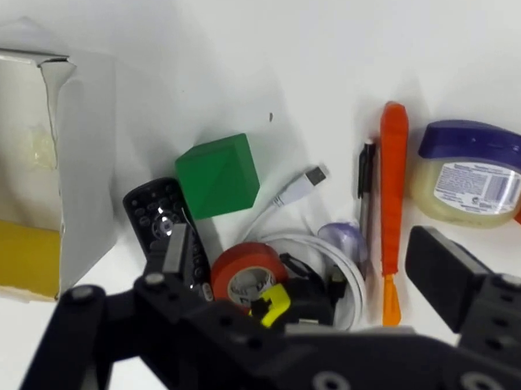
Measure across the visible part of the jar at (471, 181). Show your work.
Real span ≈ 6.9 cm
Opposite edges: (459, 224), (489, 125)
Span in the image = √((489 − 459)² + (224 − 125)²) = 103 px
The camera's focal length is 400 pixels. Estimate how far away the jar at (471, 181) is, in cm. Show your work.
Depth = focal length × real span ÷ span in the image = 400 × 6.9 ÷ 103 = 26.8 cm
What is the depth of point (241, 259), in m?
0.319
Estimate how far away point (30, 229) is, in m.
0.395
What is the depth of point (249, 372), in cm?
7.5
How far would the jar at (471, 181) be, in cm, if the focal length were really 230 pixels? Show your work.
Depth = focal length × real span ÷ span in the image = 230 × 6.9 ÷ 103 = 15.4 cm
